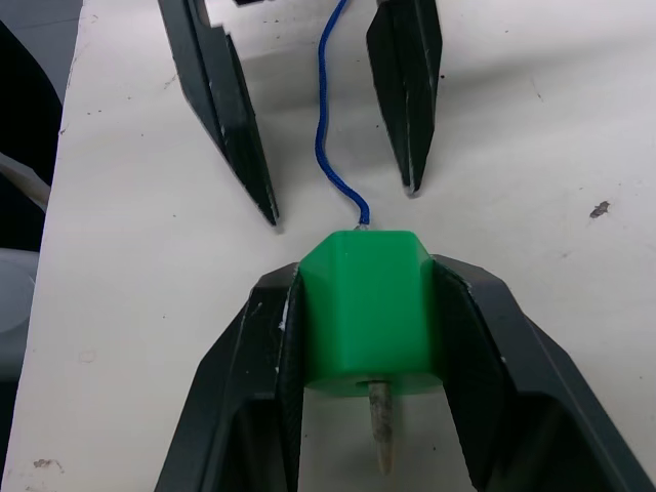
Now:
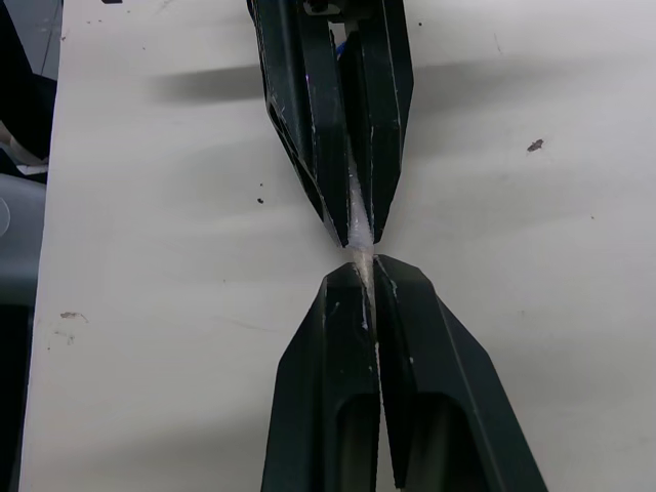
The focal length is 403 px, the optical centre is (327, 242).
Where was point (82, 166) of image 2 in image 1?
[72, 273]
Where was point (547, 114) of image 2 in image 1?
[609, 167]
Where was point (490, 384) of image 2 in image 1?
on the gripper
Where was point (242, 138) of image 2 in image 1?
[245, 228]
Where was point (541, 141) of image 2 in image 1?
[607, 204]
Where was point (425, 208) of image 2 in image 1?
hidden
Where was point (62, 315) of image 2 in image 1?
[35, 463]
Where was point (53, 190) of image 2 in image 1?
[40, 303]
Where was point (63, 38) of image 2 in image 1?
[61, 132]
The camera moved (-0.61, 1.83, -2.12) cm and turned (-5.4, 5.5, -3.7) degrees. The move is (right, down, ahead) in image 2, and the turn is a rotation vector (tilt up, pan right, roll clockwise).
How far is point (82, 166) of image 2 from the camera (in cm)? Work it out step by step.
Same point in image 1: (72, 273)
Lens distortion: small
Corrected for the turn = (72, 273) rotated by (5.4, -5.5, 3.7) degrees = (14, 217)
Disparity in x = 14 - 82 = -68 px
Pixels from centre = 14 - 327 = -313 px
Depth = (focal length · move right - pixels from centre · move ahead) / disparity = (403 · (-0.61) - (-313) · (-2.12)) / (-68) = (-245.83 - 663.56) / (-68) = -909.39 / (-68) = 13.4 cm
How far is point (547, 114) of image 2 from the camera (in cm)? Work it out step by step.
Same point in image 1: (609, 167)
Lens distortion: small
Corrected for the turn = (609, 167) rotated by (5.4, -5.5, 3.7) degrees = (565, 149)
Disparity in y = 149 - 114 = 35 px
Pixels from centre = 149 - 242 = -93 px
Depth = (focal length · move down - pixels from centre · move ahead) / disparity = (403 · 1.83 - (-93) · (-2.12)) / 35 = (737.49 - 197.16) / 35 = 540.33 / 35 = 15.4 cm
